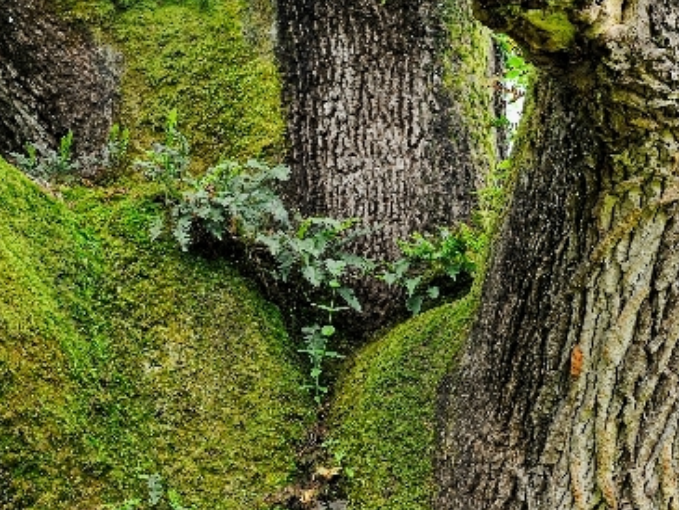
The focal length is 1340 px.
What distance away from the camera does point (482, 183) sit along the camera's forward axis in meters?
5.03

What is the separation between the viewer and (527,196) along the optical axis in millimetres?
3434

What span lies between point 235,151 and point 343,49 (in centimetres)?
56

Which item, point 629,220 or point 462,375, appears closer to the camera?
point 629,220

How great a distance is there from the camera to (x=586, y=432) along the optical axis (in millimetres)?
3436

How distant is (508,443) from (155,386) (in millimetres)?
1185

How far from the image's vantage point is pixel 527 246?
343 cm

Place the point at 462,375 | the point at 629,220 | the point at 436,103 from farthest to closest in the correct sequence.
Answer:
the point at 436,103 > the point at 462,375 > the point at 629,220

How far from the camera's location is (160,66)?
5229mm

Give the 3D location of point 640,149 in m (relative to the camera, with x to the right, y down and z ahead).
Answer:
(0.68, -0.24, 3.03)

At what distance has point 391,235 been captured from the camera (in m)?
4.83

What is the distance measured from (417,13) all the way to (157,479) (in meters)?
2.10

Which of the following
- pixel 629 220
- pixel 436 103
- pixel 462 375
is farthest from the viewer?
pixel 436 103

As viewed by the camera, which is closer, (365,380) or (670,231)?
(670,231)

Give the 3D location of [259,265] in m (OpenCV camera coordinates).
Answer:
(-0.28, 0.04, 4.62)

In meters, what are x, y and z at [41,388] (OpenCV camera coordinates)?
(-0.88, 0.39, 3.92)

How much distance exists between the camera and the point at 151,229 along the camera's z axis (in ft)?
14.9

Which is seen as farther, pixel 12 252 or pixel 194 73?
pixel 194 73

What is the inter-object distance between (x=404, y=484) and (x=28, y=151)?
2052 mm

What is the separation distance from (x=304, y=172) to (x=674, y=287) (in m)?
1.95

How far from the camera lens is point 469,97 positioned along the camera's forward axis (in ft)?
16.8

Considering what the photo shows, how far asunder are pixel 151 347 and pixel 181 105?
1250 mm

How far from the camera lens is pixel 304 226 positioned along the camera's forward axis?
461cm
